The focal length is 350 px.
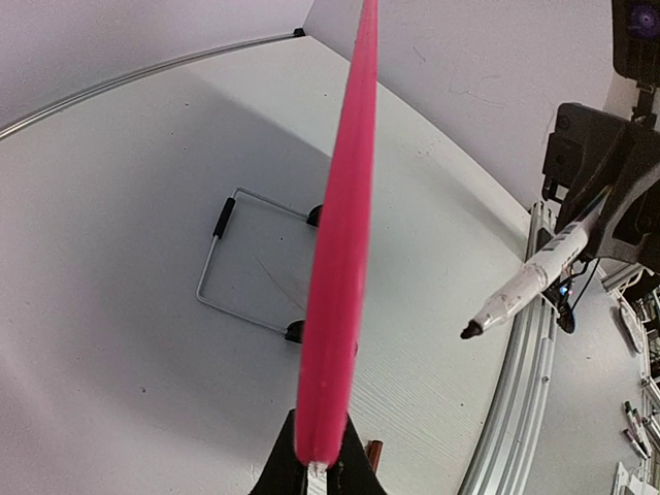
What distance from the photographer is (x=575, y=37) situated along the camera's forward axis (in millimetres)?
499

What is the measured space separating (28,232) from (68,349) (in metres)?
0.14

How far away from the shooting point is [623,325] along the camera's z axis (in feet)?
2.22

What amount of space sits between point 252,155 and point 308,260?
0.17 m

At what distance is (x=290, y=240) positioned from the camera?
417 millimetres

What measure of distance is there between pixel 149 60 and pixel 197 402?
1.784ft

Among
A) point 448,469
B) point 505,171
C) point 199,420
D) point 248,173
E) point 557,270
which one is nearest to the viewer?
point 557,270

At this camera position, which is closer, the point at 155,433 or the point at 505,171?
the point at 155,433

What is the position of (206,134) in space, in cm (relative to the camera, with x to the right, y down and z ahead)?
(-16.1, -15.0, 46.1)

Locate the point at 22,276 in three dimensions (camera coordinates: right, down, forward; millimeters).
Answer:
(-296, 35, 259)

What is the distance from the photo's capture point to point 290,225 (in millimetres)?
430

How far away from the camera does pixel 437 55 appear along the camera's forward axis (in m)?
0.69

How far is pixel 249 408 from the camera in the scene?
0.958ft

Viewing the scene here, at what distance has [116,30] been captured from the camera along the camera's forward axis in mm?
402

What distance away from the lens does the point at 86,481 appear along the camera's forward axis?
197mm

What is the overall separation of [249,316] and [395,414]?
189 mm

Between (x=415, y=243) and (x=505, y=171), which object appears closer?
(x=415, y=243)

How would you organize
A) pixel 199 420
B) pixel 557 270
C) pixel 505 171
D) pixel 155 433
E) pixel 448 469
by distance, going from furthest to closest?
pixel 505 171, pixel 448 469, pixel 199 420, pixel 155 433, pixel 557 270

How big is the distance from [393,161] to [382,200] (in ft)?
0.37

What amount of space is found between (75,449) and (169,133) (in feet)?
1.29

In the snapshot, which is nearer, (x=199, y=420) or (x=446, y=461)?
(x=199, y=420)

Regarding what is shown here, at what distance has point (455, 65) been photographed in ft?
2.24

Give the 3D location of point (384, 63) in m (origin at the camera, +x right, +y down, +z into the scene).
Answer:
(0.152, -0.428, 0.765)
